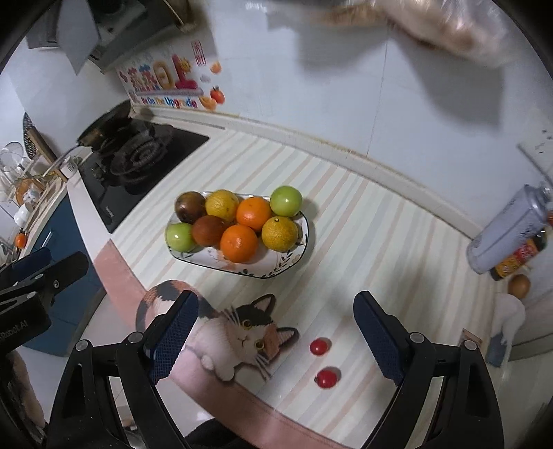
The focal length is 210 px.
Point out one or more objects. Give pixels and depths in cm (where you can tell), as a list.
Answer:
- patterned oval plate (304, 242): 34.9 cm
- spray can (505, 235)

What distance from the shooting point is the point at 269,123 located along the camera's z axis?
505mm

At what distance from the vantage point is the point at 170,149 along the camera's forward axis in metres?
0.580

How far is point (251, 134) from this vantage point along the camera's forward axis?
21.98 inches

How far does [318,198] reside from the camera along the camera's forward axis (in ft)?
1.389

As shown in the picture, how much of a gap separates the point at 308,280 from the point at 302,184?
20.8cm

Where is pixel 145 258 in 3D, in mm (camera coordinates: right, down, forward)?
(-278, 50, 396)

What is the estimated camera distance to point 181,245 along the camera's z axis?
1.141 feet

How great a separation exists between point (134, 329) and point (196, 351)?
0.478 feet

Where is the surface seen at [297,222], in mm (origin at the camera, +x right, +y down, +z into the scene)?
(39, -22, 377)

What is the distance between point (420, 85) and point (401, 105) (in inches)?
2.26

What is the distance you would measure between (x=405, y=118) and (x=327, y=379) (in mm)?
436

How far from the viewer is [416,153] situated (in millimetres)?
320

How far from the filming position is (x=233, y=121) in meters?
0.554

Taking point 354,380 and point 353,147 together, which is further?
point 353,147

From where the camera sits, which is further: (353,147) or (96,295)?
(96,295)

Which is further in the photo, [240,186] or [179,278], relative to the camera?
[240,186]

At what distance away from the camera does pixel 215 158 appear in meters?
0.524
